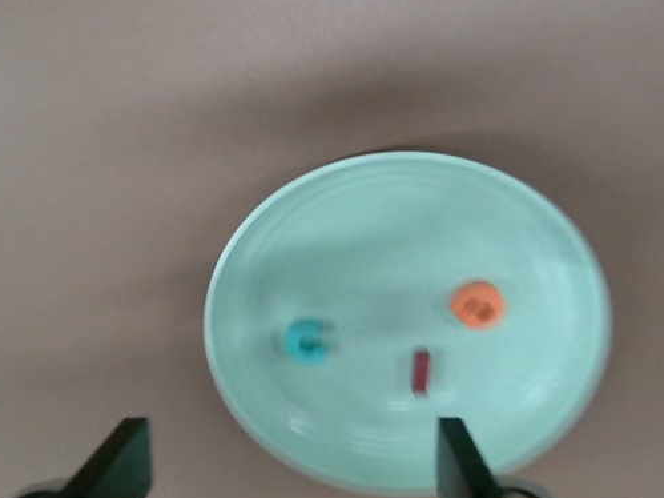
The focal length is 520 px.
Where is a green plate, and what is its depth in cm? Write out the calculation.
Location: (342, 270)
Edges: (205, 323), (608, 323)
Size in the image = 608 − 205 = 403 px
Actual size ≈ 19.7 cm
Distance from the camera = focal length × actual size / size in the image = 520 × 19.7 / 403 = 25.4 cm
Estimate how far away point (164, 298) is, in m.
0.283
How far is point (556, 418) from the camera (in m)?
0.270
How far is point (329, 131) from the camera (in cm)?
24.3
